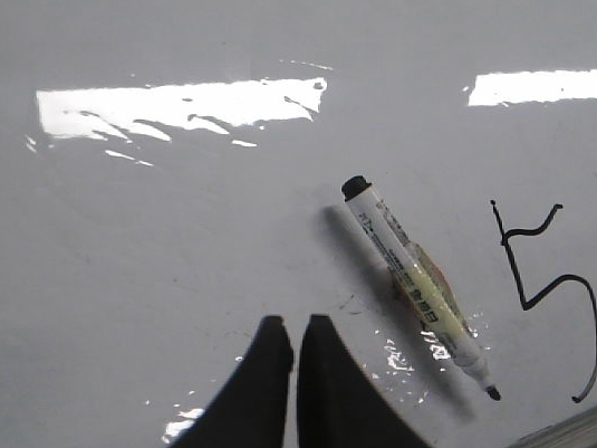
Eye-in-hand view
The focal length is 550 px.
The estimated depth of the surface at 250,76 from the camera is 276 millimeters.
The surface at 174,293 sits 235 millimeters from the camera.
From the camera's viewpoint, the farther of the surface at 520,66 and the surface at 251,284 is the surface at 520,66.
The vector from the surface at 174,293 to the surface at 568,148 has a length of 278 millimeters.
